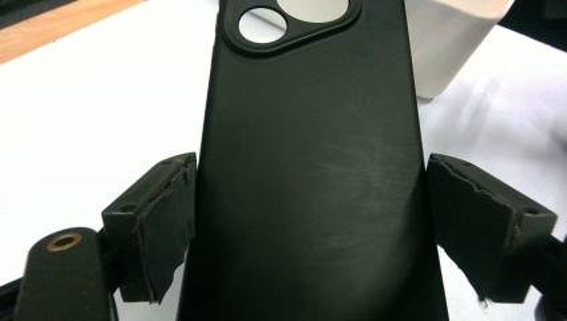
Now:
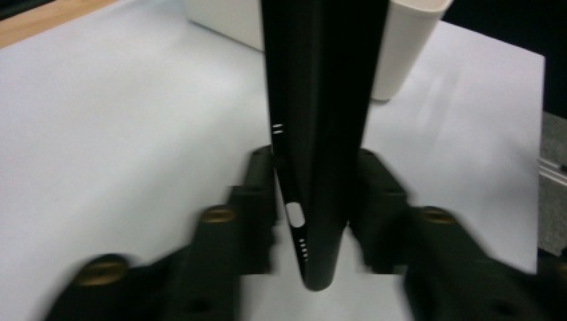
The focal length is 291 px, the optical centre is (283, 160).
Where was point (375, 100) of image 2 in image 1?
[420, 98]
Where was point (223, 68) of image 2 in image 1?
hidden
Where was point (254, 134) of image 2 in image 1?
hidden
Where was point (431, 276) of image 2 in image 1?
on the gripper
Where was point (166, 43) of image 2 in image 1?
hidden
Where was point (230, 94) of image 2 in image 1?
hidden
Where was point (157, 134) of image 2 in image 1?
hidden
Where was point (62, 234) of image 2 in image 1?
hidden
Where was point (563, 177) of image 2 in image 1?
out of view
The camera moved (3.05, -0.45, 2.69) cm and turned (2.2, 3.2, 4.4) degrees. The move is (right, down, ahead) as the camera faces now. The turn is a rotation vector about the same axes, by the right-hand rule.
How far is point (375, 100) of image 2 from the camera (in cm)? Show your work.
Same point in image 1: (420, 98)
Lens distortion: small
Corrected for the turn = (420, 98) rotated by (-2.2, -3.2, -4.4) degrees = (395, 102)
Disparity in x = 395 - 375 = 20 px
Pixels from centre = 395 - 283 = 112 px
Depth = (focal length * move right - pixels from centre * move ahead) / disparity = (291 * 3.05 - 112 * 2.69) / 20 = (887.55 - 301.28) / 20 = 586.27 / 20 = 29.3 cm
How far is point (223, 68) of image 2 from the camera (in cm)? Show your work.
Same point in image 1: hidden, so can't triangulate
Estimated depth ~ 30.1 cm
